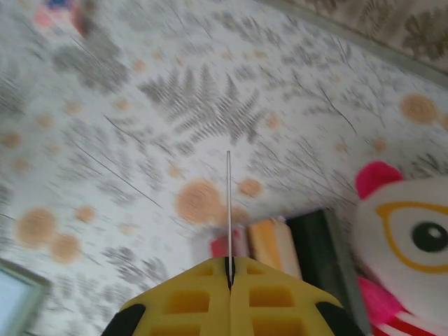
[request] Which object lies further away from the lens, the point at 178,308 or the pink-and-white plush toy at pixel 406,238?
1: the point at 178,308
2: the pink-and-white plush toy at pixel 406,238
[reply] 2
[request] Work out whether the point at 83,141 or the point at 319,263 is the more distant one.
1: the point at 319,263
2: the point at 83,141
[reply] 2
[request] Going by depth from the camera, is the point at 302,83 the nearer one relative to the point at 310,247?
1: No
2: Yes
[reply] 1
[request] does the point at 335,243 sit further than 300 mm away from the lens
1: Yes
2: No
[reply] 2
